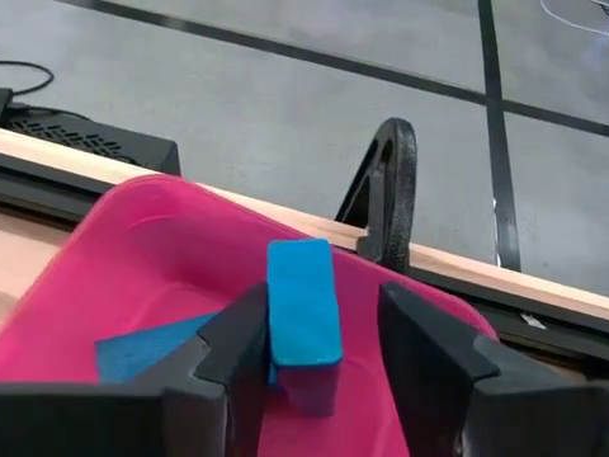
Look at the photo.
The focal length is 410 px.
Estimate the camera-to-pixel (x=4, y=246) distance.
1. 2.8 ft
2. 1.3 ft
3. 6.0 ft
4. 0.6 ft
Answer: 4
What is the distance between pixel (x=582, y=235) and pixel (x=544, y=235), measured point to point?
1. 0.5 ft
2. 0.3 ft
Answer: 1
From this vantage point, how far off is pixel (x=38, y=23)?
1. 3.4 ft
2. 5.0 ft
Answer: 2
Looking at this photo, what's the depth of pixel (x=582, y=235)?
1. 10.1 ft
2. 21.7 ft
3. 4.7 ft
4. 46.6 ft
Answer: 3
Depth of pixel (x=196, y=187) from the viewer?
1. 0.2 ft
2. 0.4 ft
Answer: 2
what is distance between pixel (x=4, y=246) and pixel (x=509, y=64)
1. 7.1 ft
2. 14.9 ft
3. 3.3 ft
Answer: 1
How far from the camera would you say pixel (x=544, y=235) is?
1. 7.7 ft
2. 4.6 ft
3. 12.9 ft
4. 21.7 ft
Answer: 2
